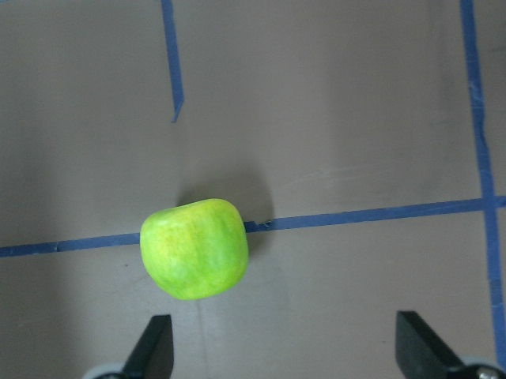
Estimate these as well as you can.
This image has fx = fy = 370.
Compared with the jaws, the green apple at pixel (194, 245) is off to the left.
In the end effector frame, the vertical misalignment between the approach axis and the green apple at pixel (194, 245) is 0.008 m up.
Projected onto the approach axis, the distance from the fingertips to the green apple at pixel (194, 245) comes to 0.097 m.
